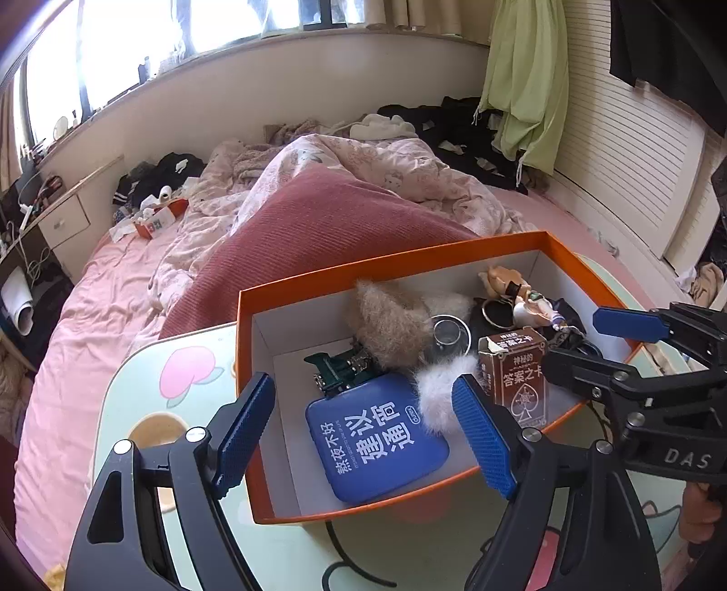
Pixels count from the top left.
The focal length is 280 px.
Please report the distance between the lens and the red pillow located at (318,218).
approx. 27cm
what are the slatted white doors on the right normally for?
closing off a closet
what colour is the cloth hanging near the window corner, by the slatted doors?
It's light green.
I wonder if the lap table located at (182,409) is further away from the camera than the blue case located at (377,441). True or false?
true
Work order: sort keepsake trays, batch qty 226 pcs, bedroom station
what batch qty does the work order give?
The batch quantity is 226 pcs.
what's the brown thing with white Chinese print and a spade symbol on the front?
a small card box
